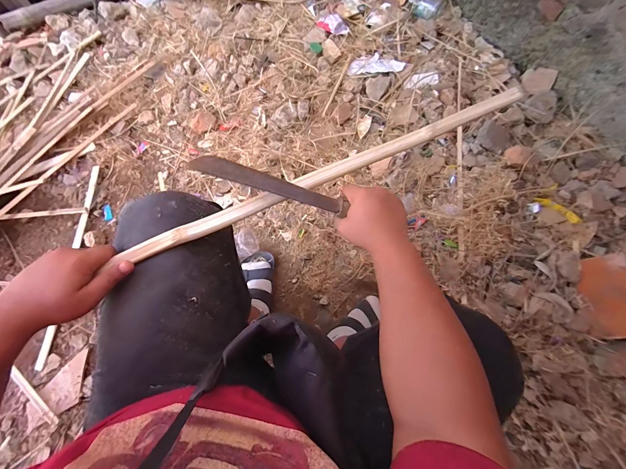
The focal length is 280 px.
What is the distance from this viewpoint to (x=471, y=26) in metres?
1.013

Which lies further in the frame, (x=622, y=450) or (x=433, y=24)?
(x=433, y=24)

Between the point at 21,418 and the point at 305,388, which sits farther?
the point at 21,418

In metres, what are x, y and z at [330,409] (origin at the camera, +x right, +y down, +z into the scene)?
(0.020, 0.196, 0.318)

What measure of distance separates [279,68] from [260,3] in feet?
0.993

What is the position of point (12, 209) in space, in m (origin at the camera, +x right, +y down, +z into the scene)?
(-0.851, -0.072, 0.807)

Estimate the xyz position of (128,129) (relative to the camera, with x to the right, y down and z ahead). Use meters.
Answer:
(-0.586, -0.334, 0.904)

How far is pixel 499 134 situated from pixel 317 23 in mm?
713

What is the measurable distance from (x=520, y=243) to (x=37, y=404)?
1290 millimetres

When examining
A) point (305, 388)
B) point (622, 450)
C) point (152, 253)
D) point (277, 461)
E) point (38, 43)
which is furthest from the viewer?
point (38, 43)

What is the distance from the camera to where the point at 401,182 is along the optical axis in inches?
32.16

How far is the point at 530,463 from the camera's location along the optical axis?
681mm

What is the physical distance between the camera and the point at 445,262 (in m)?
0.777

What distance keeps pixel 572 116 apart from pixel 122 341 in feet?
4.371

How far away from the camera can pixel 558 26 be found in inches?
33.27

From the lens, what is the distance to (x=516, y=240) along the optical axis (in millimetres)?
777

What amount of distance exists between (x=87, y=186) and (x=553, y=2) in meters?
1.479

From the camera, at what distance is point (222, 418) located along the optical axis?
11.40 inches

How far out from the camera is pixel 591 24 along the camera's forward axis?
78.2cm

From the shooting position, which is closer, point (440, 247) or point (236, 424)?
point (236, 424)

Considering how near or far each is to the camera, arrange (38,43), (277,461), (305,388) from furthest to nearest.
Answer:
1. (38,43)
2. (305,388)
3. (277,461)

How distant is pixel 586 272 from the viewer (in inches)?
31.60

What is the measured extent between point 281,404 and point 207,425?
109mm
